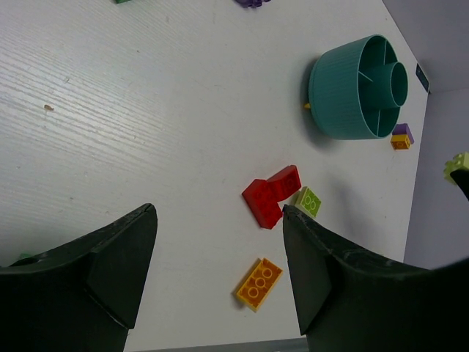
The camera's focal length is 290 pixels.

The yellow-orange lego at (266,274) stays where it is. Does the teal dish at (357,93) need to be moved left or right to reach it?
left
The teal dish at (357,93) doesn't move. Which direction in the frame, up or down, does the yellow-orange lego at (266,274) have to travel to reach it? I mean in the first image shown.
up
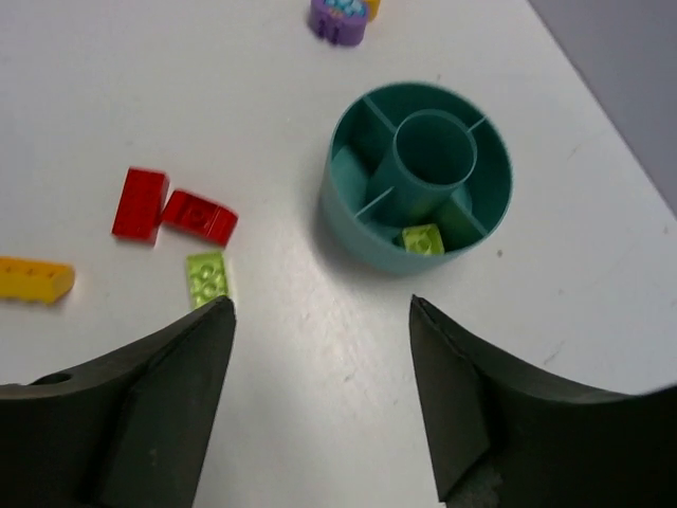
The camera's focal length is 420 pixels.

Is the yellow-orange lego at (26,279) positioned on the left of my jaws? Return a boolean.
true
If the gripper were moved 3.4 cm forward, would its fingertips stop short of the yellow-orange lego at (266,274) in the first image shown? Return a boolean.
true
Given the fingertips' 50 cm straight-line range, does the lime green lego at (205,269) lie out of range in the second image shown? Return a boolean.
false
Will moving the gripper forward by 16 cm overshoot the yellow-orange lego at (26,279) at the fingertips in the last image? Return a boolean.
true
